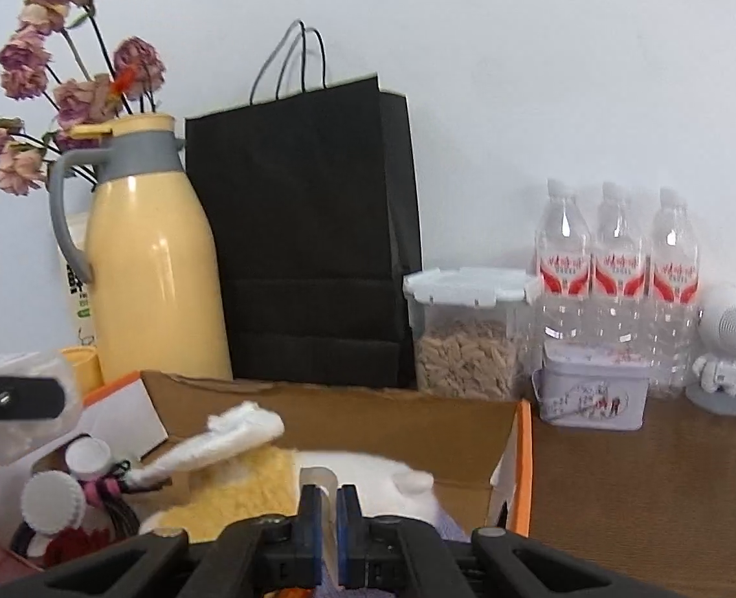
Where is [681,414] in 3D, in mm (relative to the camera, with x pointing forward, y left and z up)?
(416, -331, -103)

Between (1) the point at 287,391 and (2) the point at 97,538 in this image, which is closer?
(2) the point at 97,538

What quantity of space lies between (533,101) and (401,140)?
0.528 feet

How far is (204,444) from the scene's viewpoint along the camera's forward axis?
0.193m

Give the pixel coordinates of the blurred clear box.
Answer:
(28,426)

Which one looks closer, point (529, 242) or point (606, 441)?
point (606, 441)

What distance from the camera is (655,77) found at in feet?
1.432

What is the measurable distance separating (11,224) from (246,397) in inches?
33.36

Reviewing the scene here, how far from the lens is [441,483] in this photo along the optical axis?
325 mm

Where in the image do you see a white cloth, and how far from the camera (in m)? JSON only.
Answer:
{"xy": [235, 433], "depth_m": 0.199}

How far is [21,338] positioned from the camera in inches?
34.70

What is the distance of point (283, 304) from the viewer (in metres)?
0.516

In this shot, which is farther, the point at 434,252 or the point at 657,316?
the point at 434,252

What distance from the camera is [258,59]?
0.583 metres

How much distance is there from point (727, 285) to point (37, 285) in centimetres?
113.8

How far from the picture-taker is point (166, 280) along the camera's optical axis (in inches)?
16.25

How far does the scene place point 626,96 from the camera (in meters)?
0.455

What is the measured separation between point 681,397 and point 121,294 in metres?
0.592

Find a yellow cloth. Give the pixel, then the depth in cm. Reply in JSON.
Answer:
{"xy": [248, 491], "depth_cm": 18.7}

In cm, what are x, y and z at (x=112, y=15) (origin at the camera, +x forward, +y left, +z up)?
(63.8, 41.2, 51.3)
